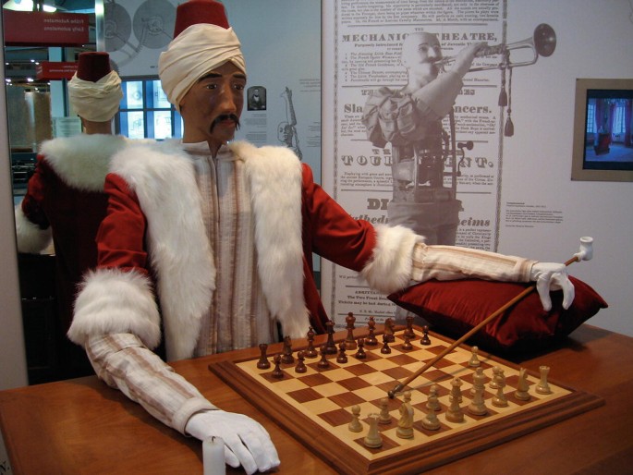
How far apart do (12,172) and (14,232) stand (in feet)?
0.71

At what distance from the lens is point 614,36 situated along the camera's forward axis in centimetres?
288

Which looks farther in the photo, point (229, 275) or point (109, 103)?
point (109, 103)

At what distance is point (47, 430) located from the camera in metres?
1.20

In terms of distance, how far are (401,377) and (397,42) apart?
6.82 ft

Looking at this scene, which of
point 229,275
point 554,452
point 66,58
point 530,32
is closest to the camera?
point 554,452

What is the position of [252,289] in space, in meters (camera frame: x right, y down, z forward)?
(-0.19, 0.16, 1.79)

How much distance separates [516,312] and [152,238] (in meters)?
1.03

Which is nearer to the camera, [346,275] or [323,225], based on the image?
[323,225]

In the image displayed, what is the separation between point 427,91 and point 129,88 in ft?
4.87

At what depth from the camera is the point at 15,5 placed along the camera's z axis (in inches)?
80.8

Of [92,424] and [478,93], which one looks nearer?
[92,424]

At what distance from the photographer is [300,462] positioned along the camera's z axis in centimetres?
107

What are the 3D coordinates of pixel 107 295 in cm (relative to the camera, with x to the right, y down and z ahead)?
(-50, 14, 142)

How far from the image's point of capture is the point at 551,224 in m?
3.03

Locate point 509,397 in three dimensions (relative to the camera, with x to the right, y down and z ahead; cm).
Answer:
(44, 36, 134)

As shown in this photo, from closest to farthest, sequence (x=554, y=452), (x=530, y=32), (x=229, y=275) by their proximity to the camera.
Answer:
(x=554, y=452) < (x=229, y=275) < (x=530, y=32)

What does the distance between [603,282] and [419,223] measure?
38.6 inches

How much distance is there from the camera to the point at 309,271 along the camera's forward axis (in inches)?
74.4

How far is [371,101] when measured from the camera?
3086 millimetres

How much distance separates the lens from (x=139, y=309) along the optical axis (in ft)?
4.75

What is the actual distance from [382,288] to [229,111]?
0.72 m

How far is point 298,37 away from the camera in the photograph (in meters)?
3.07
